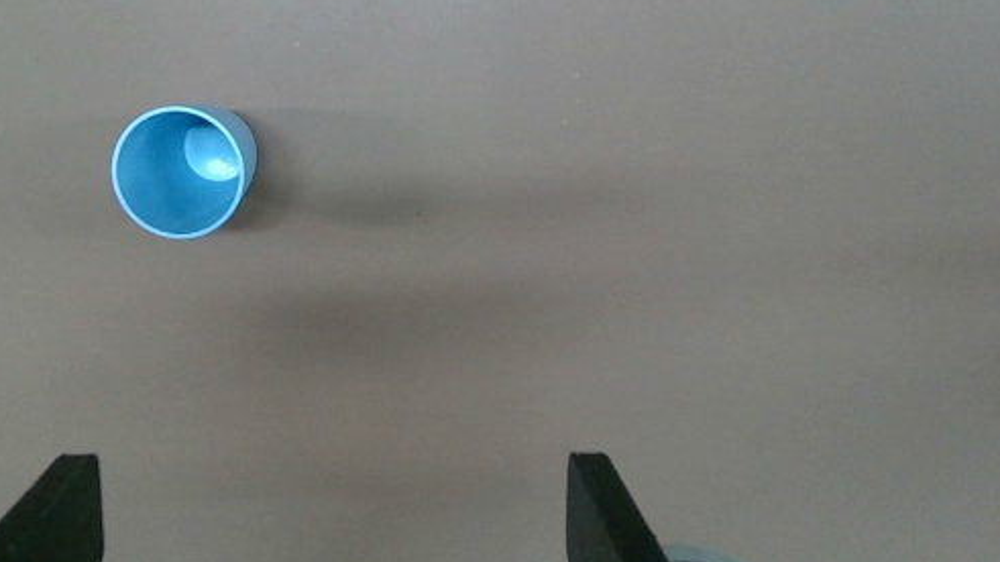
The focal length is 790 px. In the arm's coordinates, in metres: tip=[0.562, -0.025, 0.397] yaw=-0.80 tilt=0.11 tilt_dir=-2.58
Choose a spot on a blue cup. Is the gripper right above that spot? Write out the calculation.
Blue cup: at (184, 161)
Going straight down, the gripper lands at: (386, 145)
Gap right in the picture ≈ -0.143 m
Gap up in the picture ≈ -0.008 m
Picture right, in the arm's axes = (cos(yaw), sin(yaw)) = (cos(-0.80), sin(-0.80)) = (0.697, -0.717)
Picture up, in the arm's axes = (-sin(yaw), cos(yaw)) = (0.717, 0.697)
Move = gap right · picture right + gap up · picture up = -0.143 · (0.697, -0.717) + (-0.008) · (0.717, 0.697) = (-0.105, 0.097) m
Goal = tip + move = (0.562, -0.025) + (-0.105, 0.097) = (0.457, 0.072) m
Distance to move = √((-0.105)² + 0.097²) = 0.143 m
Lined up (within 0.02 m)? 0.143 ≥ 0.02, so no
